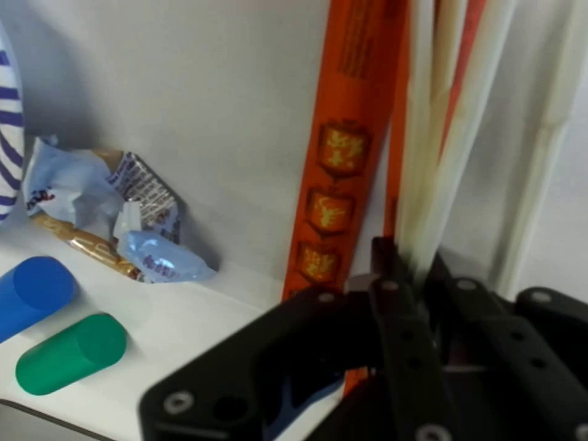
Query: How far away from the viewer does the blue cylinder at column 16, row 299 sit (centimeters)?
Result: 21.5
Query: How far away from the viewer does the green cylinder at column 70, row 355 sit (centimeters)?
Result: 23.0
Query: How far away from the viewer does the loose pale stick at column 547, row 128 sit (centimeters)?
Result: 15.8
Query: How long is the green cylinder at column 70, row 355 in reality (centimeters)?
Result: 6.5
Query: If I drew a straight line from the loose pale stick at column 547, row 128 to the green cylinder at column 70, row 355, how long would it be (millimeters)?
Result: 242
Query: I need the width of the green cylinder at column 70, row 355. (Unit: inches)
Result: 1.1
